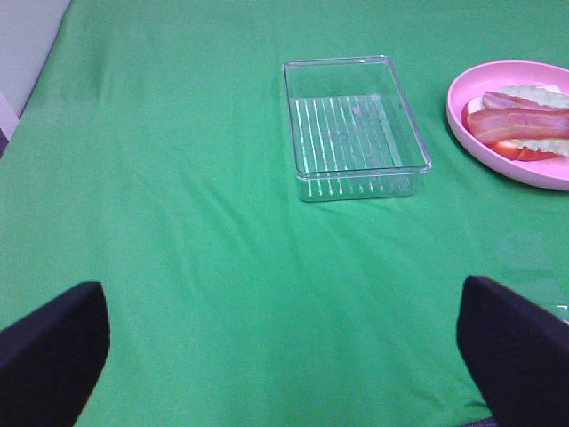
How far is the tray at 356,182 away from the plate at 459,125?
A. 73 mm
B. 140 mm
B
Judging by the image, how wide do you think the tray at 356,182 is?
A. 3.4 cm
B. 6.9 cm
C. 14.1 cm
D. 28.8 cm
C
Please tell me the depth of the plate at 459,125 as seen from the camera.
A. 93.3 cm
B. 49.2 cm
B
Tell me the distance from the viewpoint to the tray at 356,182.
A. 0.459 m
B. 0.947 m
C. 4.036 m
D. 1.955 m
A
